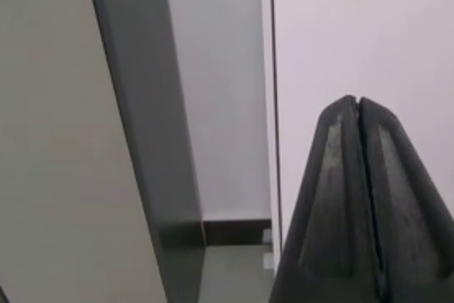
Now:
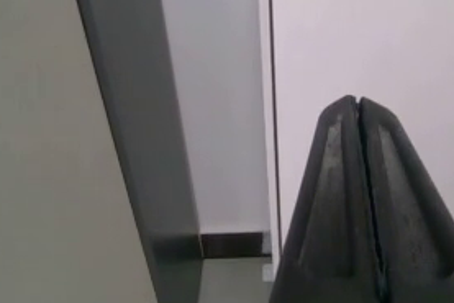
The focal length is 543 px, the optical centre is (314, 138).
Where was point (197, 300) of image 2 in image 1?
[199, 285]
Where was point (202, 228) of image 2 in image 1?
[204, 215]
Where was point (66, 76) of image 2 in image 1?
[78, 58]
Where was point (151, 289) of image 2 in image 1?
[156, 268]
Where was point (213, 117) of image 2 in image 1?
[216, 105]
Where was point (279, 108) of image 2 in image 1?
[280, 91]
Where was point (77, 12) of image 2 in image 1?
out of view
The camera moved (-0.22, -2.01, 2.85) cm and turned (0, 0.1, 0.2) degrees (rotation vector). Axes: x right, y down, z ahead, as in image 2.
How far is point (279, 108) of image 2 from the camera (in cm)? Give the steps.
In image 1: (280, 91)
Lens distortion: small
Without the rotation = (280, 91) rotated by (0, -0.1, -0.2) degrees = (279, 91)
Disparity in y = 91 - 108 = -17 px
Pixels from centre = 91 - 138 = -47 px
Depth = (focal length * move down - pixels from centre * move ahead) / disparity = (543 * (-2.01) - (-47) * 2.85) / (-17) = (-1091.43 - (-133.95)) / (-17) = -957.48 / (-17) = 56.3 cm
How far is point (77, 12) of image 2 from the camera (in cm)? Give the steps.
In image 1: out of view, so can't triangulate
Depth ≈ 49.2 cm
